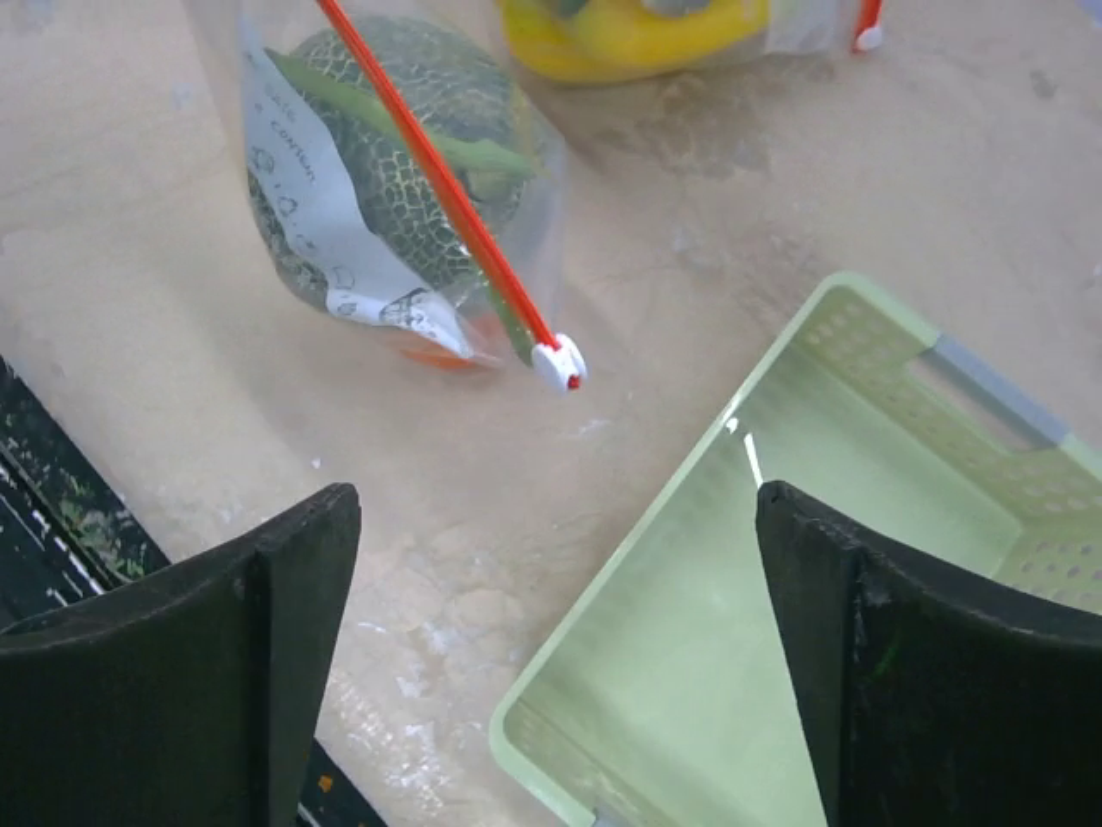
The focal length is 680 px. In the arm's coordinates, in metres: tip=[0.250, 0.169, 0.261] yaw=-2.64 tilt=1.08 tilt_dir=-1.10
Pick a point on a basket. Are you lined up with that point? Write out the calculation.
Basket: at (651, 715)
Where the gripper would land, going straight down: (540, 527)
Gap right in the picture ≈ 0.063 m
Gap up in the picture ≈ -0.106 m
Picture right, in the arm's axes = (cos(yaw), sin(yaw)) = (cos(-2.64), sin(-2.64)) = (-0.877, -0.481)
Picture up, in the arm's axes = (-sin(yaw), cos(yaw)) = (0.481, -0.877)
Move = gap right × picture right + gap up × picture up = 0.063 × (-0.877, -0.481) + (-0.106) × (0.481, -0.877) = (-0.106, 0.063) m
Goal = tip + move = (0.250, 0.169) + (-0.106, 0.063) = (0.144, 0.232) m
Distance to move = √((-0.106)² + 0.063²) = 0.123 m
Lined up (within 0.02 m)? 0.123 ≥ 0.02, so no
